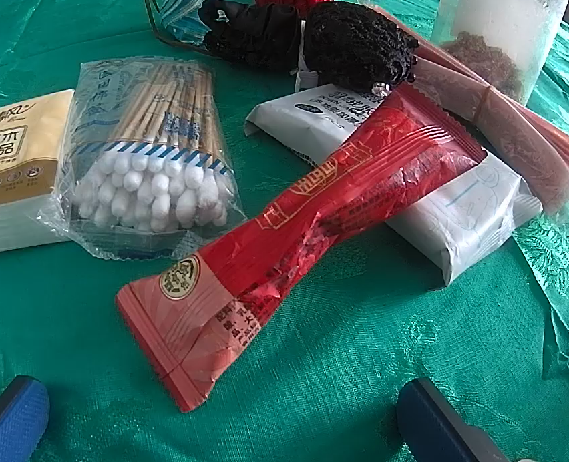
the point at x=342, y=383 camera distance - 12 centimeters
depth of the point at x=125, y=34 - 27 centimeters
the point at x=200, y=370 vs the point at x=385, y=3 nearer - the point at x=200, y=370
